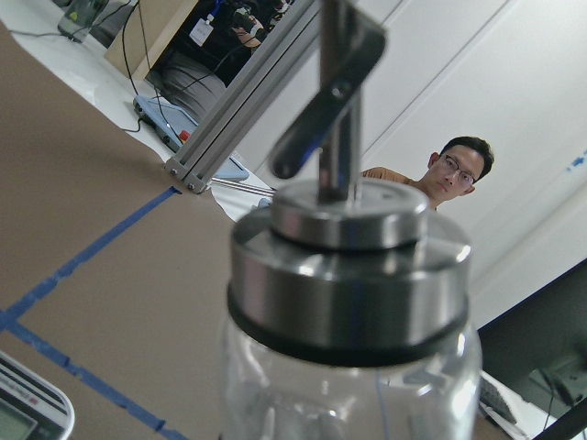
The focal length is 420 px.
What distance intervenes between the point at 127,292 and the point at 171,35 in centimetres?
103.7

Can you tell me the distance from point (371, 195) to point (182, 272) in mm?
293

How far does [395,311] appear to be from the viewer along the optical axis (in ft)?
0.678

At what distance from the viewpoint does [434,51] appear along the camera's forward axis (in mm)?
2355

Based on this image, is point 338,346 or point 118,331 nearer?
point 338,346

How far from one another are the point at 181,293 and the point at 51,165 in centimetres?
19.5

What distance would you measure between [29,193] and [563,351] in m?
0.978

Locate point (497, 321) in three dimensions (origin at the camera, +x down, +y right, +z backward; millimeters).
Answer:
(198, 391, -816)

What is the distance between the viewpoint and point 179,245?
505mm

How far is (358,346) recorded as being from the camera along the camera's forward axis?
0.200m

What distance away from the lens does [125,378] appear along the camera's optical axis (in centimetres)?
31.3

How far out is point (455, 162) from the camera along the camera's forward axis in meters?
1.523

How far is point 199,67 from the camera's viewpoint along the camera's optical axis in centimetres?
153.5

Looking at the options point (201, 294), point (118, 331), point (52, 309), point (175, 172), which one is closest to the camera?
point (52, 309)

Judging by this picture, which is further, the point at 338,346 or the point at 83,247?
the point at 83,247

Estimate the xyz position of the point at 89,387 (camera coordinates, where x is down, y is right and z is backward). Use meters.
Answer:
(0.115, -0.139, -0.287)

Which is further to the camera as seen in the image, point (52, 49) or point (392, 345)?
point (52, 49)

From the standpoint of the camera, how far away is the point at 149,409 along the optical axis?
1.005 ft

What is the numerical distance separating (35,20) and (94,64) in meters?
0.162

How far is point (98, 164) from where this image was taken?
0.518 metres

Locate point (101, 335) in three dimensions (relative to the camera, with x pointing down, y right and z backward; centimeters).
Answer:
(9.0, -14.9, -32.6)

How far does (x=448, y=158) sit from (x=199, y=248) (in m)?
1.244

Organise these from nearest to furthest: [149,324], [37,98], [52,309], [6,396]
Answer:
[6,396]
[52,309]
[149,324]
[37,98]
